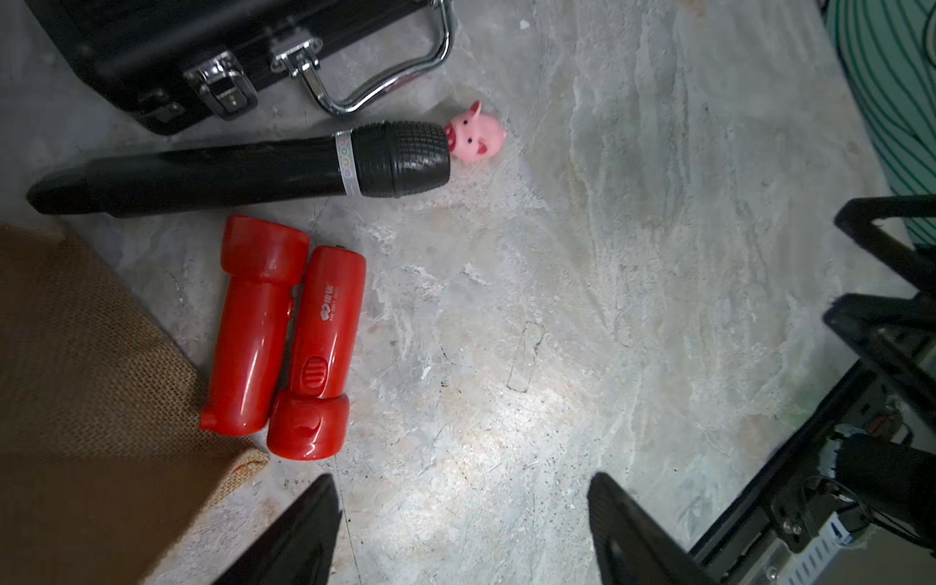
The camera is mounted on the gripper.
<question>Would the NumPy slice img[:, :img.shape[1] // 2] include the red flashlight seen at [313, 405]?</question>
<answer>Yes.</answer>
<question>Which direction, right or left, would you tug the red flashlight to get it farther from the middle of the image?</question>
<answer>Left.</answer>
